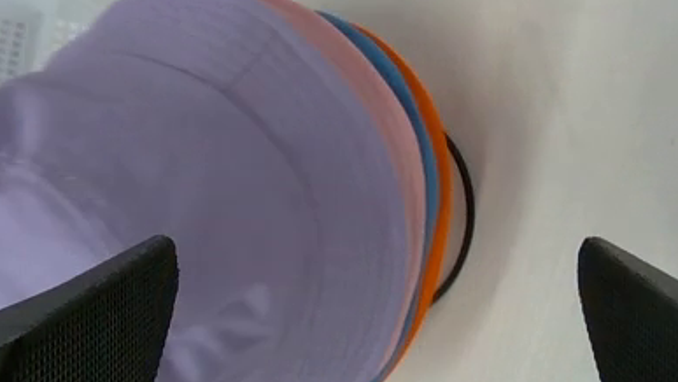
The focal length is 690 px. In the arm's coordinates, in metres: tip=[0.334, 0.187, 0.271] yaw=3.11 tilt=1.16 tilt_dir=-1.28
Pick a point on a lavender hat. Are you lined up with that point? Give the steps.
Lavender hat: at (188, 120)
Going straight down, the gripper lands at: (675, 264)
Gap right in the image ≈ -0.119 m
Gap up in the image ≈ 0.052 m
Image right, in the arm's axes = (cos(yaw), sin(yaw)) = (cos(3.11), sin(3.11)) = (-1.000, 0.032)
Image up, in the arm's axes = (-sin(yaw), cos(yaw)) = (-0.032, -1.000)
Move = gap right · image right + gap up · image up = -0.119 · (-1.000, 0.032) + 0.052 · (-0.032, -1.000) = (0.117, -0.056) m
New position = tip + move = (0.334, 0.187) + (0.117, -0.056) = (0.451, 0.131) m
Length of the move = √(0.117² + (-0.056)²) = 0.130 m
Lined up (within 0.02 m)? 0.130 ≥ 0.02, so no
